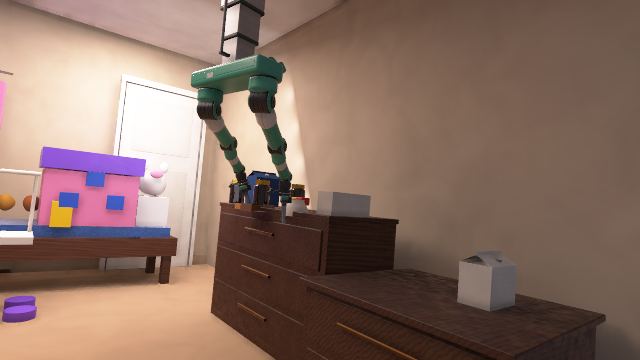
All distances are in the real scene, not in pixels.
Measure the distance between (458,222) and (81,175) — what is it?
313.8 cm

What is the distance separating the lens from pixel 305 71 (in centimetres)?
353.9

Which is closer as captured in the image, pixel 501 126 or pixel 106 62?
pixel 501 126

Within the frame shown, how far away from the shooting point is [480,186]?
2072 mm

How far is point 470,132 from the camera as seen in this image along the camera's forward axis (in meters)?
2.152

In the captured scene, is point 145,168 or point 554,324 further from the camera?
point 145,168

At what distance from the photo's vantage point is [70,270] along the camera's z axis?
390.6 cm

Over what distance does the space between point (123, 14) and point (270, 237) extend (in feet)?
10.007

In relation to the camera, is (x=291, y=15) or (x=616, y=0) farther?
(x=291, y=15)

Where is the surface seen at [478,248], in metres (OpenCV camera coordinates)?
(0.886, 0.383, 2.045)

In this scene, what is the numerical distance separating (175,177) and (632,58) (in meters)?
4.306

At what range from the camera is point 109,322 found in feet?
8.292

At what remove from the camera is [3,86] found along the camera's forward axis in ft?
11.519

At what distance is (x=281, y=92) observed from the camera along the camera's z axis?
3.843 meters

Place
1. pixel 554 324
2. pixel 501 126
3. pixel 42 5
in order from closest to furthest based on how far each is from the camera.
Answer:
pixel 554 324 → pixel 501 126 → pixel 42 5

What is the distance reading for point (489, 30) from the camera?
2.125 m

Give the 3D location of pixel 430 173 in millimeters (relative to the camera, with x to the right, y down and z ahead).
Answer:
(705, -41, 2335)

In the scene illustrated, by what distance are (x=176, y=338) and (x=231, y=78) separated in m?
1.714

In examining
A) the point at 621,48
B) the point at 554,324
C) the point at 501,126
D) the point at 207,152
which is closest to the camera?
the point at 554,324

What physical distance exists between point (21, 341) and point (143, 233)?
1.506 meters

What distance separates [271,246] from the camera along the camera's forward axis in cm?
229.4

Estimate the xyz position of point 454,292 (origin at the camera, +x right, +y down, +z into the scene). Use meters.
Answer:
(0.627, 0.525, 1.706)

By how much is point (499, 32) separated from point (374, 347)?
1817 mm
